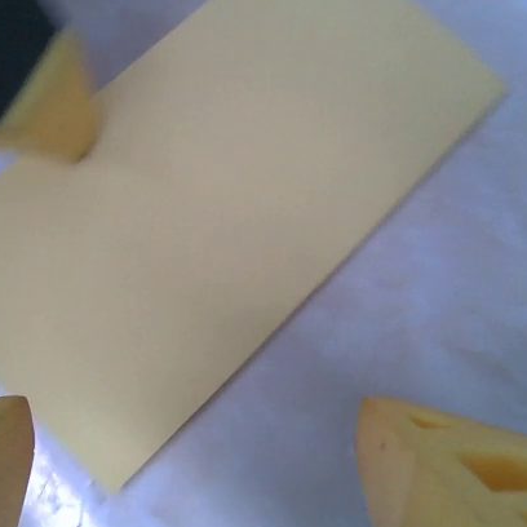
> For the paper at (113, 283), what's the left/right correction for the gripper?
A. 28 millimeters to the right B. 28 millimeters to the left
B
